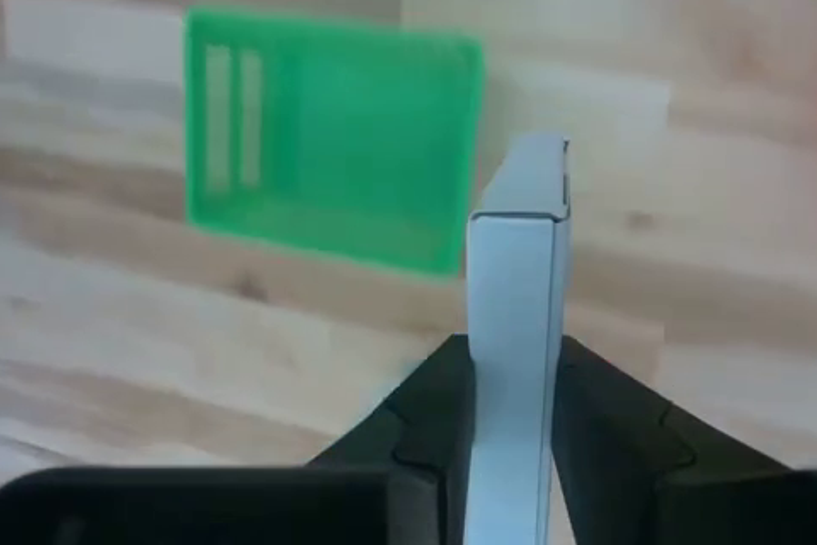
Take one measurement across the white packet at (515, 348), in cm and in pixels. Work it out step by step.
Actual span ≈ 1.5 cm
Edge pixels: (470, 345), (558, 351)
Apparent span = √((558 − 470)² + (351 − 345)²) = 88 px
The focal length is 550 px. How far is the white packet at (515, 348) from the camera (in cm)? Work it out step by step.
Distance from the camera = focal length × actual span / apparent span = 550 × 1.5 / 88 = 9.4 cm
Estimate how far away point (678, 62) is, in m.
0.279
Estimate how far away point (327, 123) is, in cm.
32.6
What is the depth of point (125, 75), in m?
0.349
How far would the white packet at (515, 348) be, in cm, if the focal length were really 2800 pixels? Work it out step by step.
Distance from the camera = focal length × actual span / apparent span = 2800 × 1.5 / 88 = 47.7 cm
